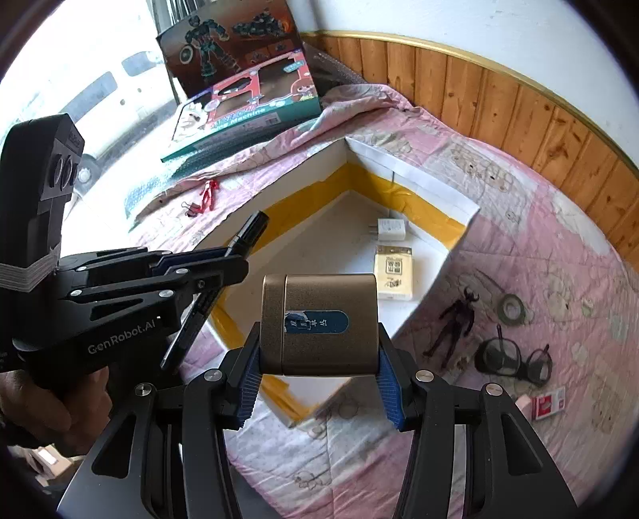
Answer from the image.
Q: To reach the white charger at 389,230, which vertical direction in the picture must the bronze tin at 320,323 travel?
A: Up
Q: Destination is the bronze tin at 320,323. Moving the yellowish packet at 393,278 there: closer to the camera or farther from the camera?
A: Closer
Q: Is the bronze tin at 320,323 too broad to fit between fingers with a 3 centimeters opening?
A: Yep
